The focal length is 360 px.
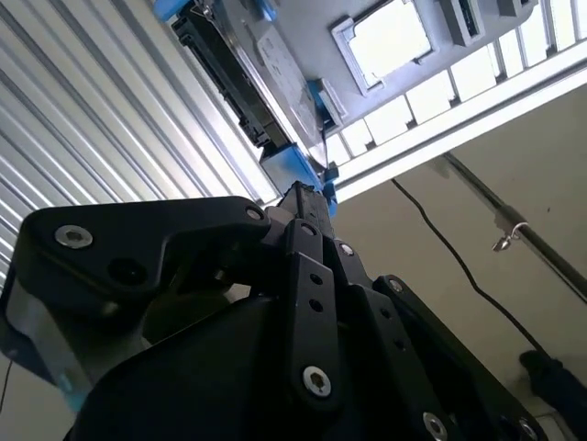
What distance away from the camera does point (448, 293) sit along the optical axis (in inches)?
61.20

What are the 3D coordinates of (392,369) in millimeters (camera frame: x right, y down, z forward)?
(21, 31, 75)

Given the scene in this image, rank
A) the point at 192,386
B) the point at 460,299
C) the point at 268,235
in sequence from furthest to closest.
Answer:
the point at 460,299 → the point at 268,235 → the point at 192,386

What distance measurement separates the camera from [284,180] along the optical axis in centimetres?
17.4

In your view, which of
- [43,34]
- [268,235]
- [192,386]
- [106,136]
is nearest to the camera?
[192,386]

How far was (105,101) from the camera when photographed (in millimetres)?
316

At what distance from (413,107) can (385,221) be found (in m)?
1.064

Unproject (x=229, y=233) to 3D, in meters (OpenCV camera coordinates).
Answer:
(-0.017, 0.004, 0.102)

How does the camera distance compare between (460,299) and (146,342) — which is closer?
(146,342)

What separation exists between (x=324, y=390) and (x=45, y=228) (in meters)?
0.061

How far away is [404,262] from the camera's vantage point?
1.462 metres

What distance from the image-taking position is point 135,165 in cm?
34.9

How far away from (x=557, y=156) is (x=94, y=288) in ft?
4.914

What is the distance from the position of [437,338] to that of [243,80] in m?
0.123

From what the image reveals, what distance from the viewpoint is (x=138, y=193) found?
1.199 ft

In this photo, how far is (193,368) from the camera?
0.065m

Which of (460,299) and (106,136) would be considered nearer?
(106,136)

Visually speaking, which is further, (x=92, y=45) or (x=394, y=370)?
(x=92, y=45)

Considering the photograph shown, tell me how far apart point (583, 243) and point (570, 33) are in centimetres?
148.1

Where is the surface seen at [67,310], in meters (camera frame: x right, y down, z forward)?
(-0.042, 0.017, 0.067)

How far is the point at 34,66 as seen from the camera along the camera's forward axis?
11.85 inches

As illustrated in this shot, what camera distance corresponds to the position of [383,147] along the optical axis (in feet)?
1.106

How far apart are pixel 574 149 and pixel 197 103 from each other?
136.3 centimetres
